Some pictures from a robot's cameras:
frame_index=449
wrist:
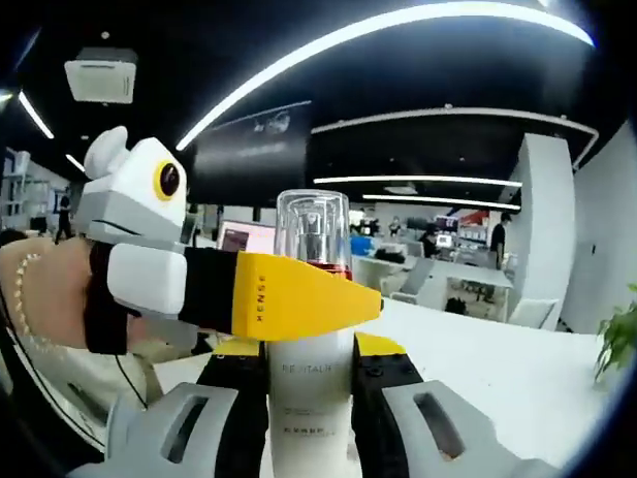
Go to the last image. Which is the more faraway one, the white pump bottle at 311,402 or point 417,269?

point 417,269

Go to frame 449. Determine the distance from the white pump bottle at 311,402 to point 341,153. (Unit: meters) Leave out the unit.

4.57

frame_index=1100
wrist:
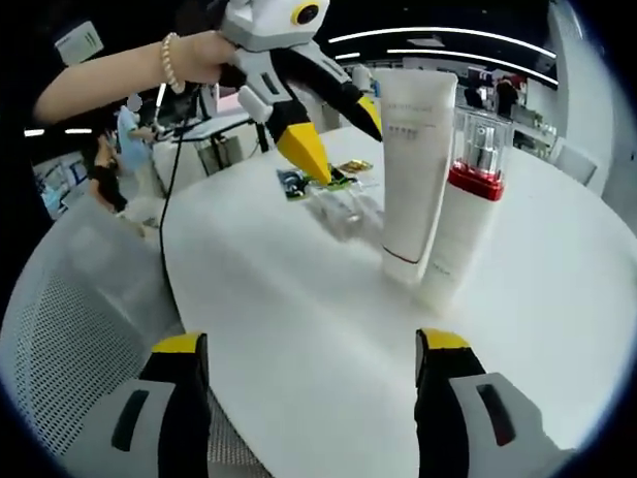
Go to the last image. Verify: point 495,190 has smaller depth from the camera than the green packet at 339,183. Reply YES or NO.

YES.

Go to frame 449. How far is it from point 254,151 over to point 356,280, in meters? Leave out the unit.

2.49

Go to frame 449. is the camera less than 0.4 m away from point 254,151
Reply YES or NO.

NO.

